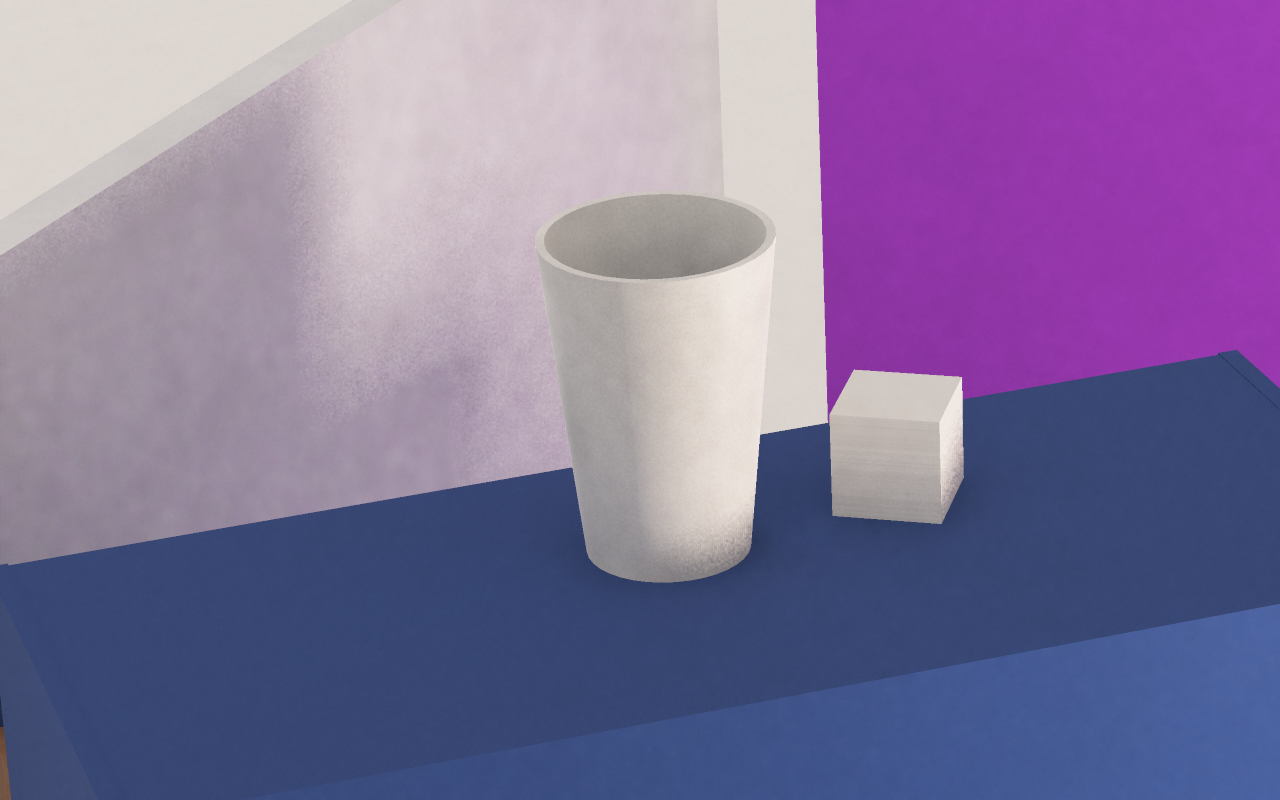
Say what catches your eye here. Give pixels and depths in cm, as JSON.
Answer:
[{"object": "cup", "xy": [661, 374], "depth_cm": 163.0}]

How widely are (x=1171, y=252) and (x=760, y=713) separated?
76.8cm

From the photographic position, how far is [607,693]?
5.247 ft

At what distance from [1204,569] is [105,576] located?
0.36m

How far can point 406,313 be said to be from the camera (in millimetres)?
2176

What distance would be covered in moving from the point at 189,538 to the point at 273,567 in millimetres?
39

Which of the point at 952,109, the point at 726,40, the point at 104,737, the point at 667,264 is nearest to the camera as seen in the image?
the point at 104,737

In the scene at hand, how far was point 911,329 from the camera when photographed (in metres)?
2.40

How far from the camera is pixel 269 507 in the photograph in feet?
6.88

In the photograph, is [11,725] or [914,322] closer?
[11,725]

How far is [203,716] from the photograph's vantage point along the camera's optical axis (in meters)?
1.60

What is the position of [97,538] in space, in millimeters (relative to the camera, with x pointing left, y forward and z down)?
(212, 1982, 54)

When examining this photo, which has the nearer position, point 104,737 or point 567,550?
point 104,737

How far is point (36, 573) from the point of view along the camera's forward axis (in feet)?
5.57

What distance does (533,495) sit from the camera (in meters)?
1.74

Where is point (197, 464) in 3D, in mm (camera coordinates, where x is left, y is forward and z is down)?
(178, 2041, 26)

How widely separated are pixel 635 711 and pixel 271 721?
0.375ft

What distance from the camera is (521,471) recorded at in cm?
229.5
